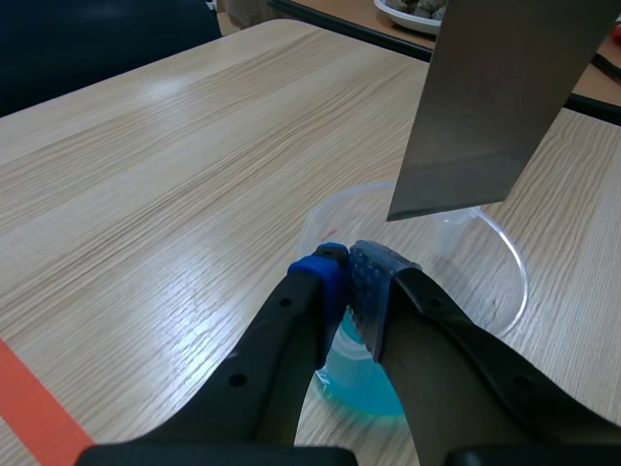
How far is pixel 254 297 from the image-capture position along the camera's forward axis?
248 mm

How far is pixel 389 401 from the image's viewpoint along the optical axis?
0.18 m

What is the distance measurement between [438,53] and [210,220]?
234 mm

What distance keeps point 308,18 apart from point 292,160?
1.303 feet

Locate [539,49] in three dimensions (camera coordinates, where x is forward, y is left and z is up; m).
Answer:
(0.088, -0.051, 0.041)

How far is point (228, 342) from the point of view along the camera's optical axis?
0.23 m

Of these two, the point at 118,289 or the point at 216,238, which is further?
the point at 216,238

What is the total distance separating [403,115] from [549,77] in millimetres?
339

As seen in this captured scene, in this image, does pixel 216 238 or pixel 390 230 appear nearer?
pixel 390 230

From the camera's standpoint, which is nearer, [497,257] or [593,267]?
[497,257]

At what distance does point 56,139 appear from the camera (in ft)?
1.18

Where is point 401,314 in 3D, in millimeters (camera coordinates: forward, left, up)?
(101, -23, -21)

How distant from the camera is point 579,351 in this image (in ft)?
0.76

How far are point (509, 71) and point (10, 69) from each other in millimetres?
490

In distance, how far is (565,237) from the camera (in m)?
0.30

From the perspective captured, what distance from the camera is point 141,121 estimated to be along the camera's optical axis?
387 mm

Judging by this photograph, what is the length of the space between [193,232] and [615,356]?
0.28 metres

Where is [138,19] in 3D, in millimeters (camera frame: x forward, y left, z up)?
(487, 208, 258)

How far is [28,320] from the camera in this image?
0.753 ft

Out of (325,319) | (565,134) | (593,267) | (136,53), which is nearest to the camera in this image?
(325,319)

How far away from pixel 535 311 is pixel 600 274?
70 mm

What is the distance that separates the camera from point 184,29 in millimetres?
521

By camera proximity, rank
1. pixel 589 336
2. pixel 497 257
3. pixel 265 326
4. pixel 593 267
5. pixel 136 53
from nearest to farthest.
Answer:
pixel 265 326
pixel 497 257
pixel 589 336
pixel 593 267
pixel 136 53
